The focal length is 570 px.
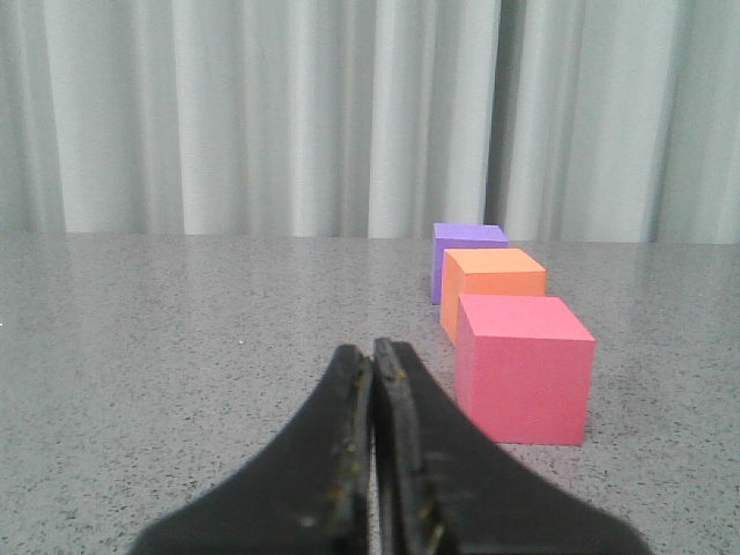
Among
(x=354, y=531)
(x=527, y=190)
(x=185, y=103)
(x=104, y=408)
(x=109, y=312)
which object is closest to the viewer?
(x=354, y=531)

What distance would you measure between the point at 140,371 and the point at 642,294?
43.3cm

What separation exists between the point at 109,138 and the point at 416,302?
0.442 metres

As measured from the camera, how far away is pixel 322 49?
66.7cm

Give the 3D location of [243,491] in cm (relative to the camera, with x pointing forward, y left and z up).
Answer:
(6.2, 1.4, -2.6)

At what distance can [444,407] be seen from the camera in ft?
0.283

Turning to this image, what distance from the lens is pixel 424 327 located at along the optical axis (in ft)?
1.461

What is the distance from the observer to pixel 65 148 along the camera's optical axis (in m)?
0.666

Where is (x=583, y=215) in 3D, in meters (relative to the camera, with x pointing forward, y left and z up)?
(0.745, -0.278, 0.047)

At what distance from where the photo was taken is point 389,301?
19.66 inches

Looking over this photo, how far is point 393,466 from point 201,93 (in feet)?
2.155

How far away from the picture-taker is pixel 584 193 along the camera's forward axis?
73.7 cm

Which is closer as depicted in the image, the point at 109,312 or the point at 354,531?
the point at 354,531

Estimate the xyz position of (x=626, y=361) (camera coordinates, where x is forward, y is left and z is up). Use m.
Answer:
(0.396, -0.177, -0.076)

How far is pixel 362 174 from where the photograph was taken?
718 mm

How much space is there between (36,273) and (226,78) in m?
0.304

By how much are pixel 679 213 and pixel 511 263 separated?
1.542 feet

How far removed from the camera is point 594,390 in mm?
356

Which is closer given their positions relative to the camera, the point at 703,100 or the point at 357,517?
the point at 357,517

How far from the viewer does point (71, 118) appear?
66.1 cm

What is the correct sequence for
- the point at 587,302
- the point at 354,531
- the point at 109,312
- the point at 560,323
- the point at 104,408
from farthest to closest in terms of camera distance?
the point at 587,302, the point at 109,312, the point at 104,408, the point at 560,323, the point at 354,531

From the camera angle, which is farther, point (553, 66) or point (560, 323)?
point (553, 66)

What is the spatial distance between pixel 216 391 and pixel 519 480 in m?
0.304
